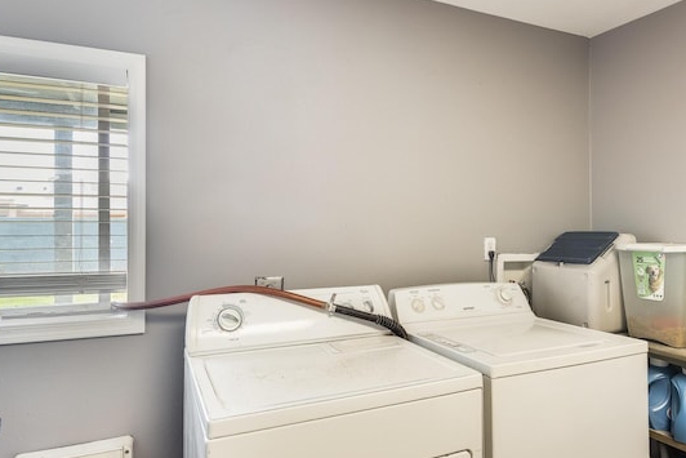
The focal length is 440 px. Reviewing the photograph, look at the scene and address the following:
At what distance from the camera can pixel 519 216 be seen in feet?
7.43

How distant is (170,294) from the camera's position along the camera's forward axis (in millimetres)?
1629

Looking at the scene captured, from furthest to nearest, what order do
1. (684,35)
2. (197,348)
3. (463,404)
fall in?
(684,35), (197,348), (463,404)

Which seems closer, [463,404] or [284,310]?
[463,404]

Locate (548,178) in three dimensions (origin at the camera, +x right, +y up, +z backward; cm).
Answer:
(113, 28, -235)

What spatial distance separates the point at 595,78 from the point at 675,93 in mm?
481

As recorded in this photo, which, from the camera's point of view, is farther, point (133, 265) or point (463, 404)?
point (133, 265)

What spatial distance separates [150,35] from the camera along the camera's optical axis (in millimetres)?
1611

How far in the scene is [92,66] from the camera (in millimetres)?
1540

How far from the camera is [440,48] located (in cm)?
209

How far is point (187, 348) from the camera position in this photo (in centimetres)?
142

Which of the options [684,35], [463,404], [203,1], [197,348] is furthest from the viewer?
[684,35]

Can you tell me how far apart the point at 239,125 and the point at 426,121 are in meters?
0.88

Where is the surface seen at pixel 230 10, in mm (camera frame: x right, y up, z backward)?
(-438, 848, -1711)

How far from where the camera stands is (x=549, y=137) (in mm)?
2348

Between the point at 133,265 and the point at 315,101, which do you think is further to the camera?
the point at 315,101

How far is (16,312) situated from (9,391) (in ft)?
0.83

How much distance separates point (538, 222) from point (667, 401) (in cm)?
98

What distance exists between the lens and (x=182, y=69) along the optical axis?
1650 mm

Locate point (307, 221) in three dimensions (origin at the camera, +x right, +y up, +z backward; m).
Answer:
(-0.15, 0.03, -1.83)

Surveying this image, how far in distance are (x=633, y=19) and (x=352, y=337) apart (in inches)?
84.7

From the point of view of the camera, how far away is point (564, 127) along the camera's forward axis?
238cm

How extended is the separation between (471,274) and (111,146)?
165 centimetres
